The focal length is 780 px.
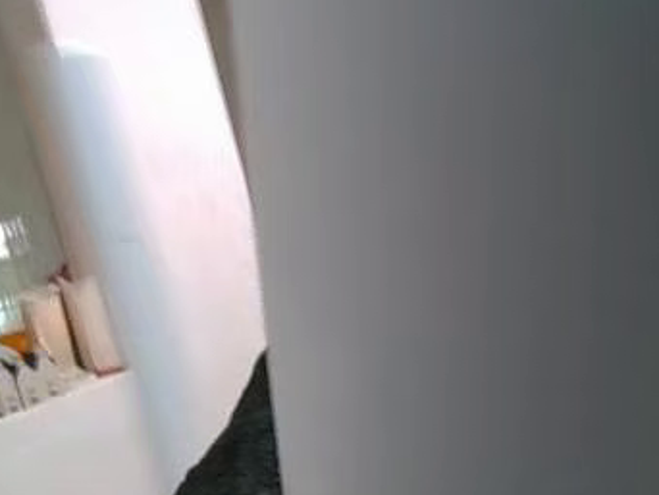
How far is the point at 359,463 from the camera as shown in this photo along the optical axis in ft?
0.219

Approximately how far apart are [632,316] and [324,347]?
26 millimetres

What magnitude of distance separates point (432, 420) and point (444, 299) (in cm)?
1.1

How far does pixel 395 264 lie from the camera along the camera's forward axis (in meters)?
0.059

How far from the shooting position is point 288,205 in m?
0.066

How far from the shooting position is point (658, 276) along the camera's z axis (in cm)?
5.2

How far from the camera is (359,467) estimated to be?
6.7cm

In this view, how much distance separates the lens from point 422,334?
0.060m

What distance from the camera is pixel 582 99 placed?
51mm

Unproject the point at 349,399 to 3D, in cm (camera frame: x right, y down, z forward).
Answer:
(0.2, 1.3, 6.6)

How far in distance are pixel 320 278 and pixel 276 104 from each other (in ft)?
0.048

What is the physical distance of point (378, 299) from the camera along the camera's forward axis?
0.061 metres

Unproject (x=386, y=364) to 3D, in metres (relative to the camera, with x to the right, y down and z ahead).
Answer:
(0.005, 0.010, 0.062)

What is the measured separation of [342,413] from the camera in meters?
0.067

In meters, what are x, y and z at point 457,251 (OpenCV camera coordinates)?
(0.010, 0.000, 0.057)

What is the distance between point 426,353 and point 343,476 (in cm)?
1.6
